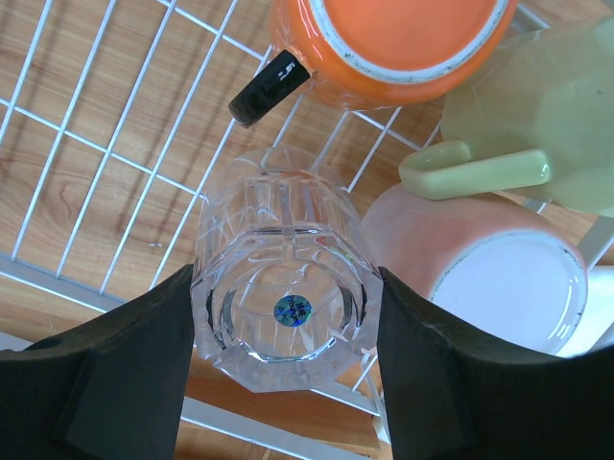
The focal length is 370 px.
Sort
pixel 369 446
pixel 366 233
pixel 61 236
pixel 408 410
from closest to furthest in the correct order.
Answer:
pixel 408 410
pixel 366 233
pixel 61 236
pixel 369 446

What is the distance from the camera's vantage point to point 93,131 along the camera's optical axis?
0.802 feet

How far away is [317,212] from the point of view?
0.13 metres

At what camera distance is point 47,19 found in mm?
223

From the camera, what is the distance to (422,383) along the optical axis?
0.271 ft

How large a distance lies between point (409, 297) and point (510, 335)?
0.263 ft

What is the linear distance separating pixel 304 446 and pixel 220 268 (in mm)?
140

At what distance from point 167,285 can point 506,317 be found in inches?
5.30

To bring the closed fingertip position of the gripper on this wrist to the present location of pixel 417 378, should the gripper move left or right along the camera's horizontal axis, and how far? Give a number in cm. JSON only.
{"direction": "right", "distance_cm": 3.3}

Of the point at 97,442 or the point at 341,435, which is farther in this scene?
the point at 341,435

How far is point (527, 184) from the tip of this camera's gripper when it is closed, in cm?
10.4

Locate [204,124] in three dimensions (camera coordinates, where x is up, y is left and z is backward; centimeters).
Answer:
(6.9, 6.7, -25.0)

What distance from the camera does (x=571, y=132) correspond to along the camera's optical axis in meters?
0.13

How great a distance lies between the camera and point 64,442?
64mm

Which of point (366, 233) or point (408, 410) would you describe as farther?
point (366, 233)

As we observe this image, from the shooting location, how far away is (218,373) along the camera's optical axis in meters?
0.31

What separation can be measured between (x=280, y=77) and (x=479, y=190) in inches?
3.82

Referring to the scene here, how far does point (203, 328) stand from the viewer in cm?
12.4

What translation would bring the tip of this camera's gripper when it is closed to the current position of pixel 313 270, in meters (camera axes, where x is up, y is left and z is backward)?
(0.005, -0.009, 0.027)

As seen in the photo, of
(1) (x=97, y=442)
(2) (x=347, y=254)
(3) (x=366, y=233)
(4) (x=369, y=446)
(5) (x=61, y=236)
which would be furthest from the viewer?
(4) (x=369, y=446)

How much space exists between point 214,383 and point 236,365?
0.655ft

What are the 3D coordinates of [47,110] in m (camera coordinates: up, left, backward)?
(0.075, 0.165, -0.238)

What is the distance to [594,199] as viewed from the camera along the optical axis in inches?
5.39

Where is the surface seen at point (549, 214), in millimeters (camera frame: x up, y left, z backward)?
(11, -194, -293)

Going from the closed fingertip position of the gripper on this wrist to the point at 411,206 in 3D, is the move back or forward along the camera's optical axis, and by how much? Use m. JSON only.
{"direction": "forward", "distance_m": 0.040}

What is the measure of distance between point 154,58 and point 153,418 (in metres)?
0.22

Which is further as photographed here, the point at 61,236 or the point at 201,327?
the point at 61,236
